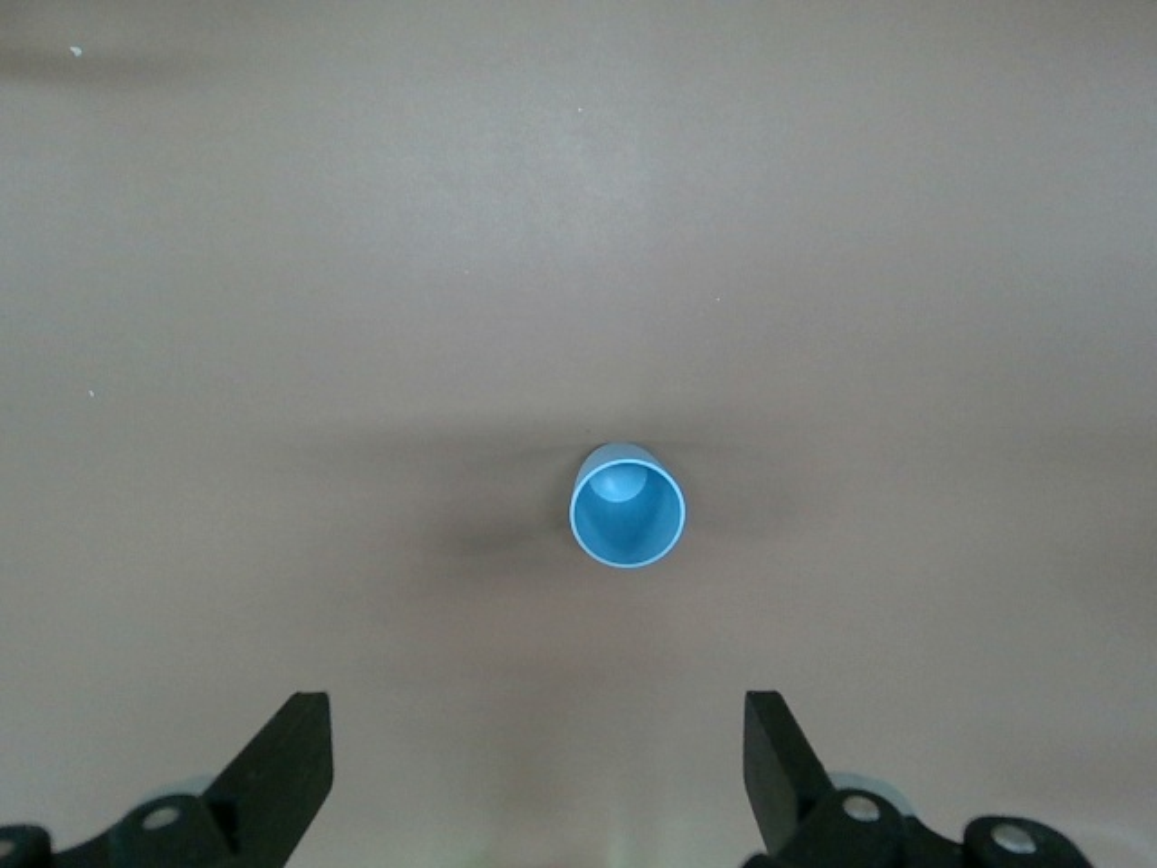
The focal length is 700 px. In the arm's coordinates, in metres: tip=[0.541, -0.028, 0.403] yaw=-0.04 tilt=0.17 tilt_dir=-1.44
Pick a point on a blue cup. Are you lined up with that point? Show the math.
Blue cup: pixel (628, 510)
Spot straight below the gripper: (555, 392)
Error right in the image ≈ 0.056 m
Error up in the image ≈ -0.097 m
Image right, in the arm's axes = (cos(yaw), sin(yaw)) = (cos(-0.04), sin(-0.04)) = (0.999, -0.040)
Image up, in the arm's axes = (-sin(yaw), cos(yaw)) = (0.040, 0.999)
Move = error right × image right + error up × image up = 0.056 × (0.999, -0.040) + (-0.097) × (0.040, 0.999) = (0.052, -0.099) m
Target = tip + move = (0.541, -0.028) + (0.052, -0.099) = (0.593, -0.127) m
Distance to move = √(0.052² + (-0.099)²) = 0.112 m
Lined up (within 0.02 m)? 0.112 ≥ 0.02, so no
